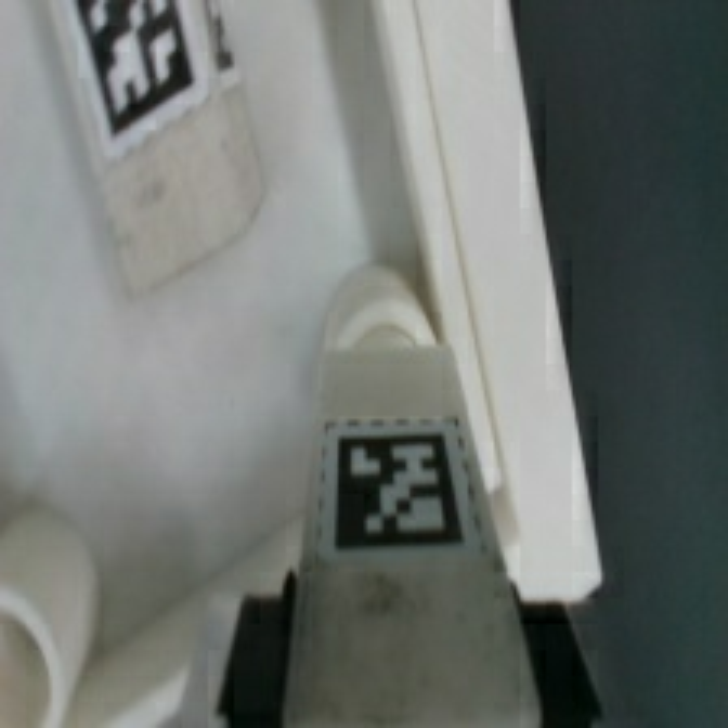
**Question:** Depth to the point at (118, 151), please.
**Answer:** 5 inches

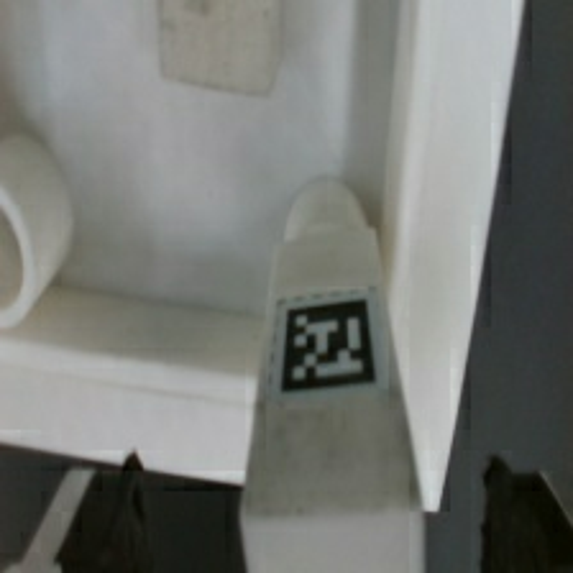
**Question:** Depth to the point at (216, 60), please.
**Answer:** 4 inches

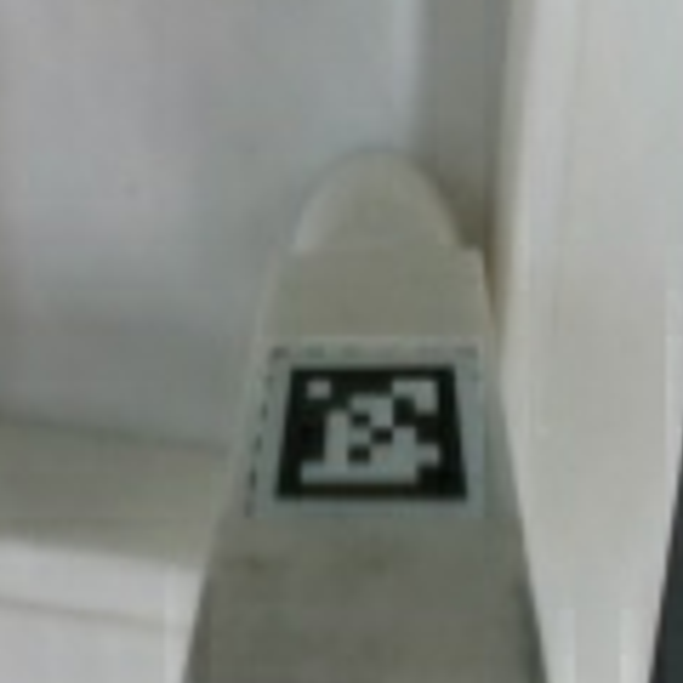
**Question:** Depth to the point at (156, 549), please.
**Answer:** 6 inches

